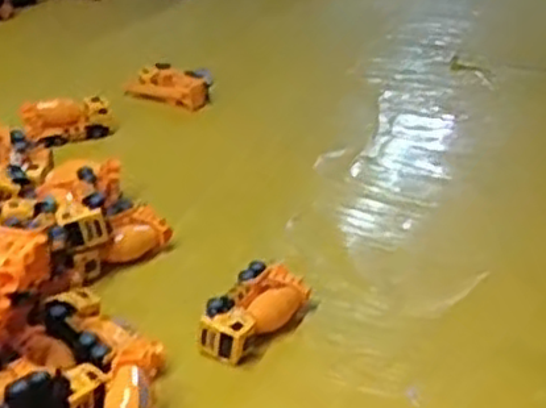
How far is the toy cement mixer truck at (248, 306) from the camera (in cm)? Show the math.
Endpoints: (203, 352), (293, 273)
Physical size ≈ 10.3 cm
Size in the image = √((293 - 203)² + (352 - 273)²) = 120 px
Focal length ≈ 820 px
Distance from the camera = focal length × physical size / size in the image = 820 × 10.3 / 120 = 70.4 cm
